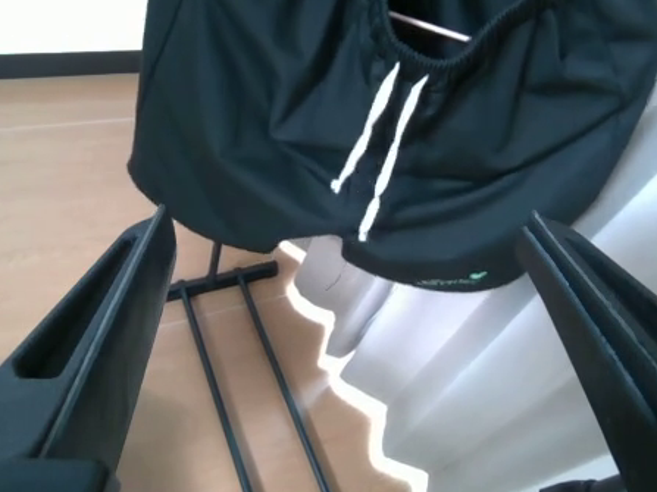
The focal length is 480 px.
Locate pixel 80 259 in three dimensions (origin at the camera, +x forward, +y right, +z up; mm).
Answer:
(1300, -698, -37)

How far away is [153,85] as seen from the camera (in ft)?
1.773

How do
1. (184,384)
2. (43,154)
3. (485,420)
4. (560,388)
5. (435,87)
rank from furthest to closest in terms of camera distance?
(43,154), (184,384), (485,420), (560,388), (435,87)

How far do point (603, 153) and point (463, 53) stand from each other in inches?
6.55

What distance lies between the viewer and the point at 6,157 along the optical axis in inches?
56.71

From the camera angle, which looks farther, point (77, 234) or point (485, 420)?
point (77, 234)

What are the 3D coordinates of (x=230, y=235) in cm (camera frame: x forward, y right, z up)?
(62.9, -13.2, 1.4)

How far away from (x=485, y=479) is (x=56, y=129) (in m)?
1.627

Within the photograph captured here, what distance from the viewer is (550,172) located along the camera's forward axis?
47.1 cm

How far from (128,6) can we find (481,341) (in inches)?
64.49

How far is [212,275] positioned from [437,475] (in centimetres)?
75.3

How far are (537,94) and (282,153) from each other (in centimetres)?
26.3

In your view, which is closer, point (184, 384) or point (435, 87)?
point (435, 87)

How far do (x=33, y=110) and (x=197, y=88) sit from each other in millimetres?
1437

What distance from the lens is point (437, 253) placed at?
0.554 meters

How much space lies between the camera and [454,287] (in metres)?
0.594

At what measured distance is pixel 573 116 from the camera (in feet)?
1.423

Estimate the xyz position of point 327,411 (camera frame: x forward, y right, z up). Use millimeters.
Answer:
(1220, -5, -429)

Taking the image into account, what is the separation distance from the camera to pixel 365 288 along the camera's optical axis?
3.512 feet

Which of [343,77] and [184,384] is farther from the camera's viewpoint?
[184,384]

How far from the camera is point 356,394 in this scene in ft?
4.087

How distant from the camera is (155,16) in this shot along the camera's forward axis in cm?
48.4

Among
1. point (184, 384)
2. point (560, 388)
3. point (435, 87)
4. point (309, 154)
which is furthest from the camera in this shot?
point (184, 384)
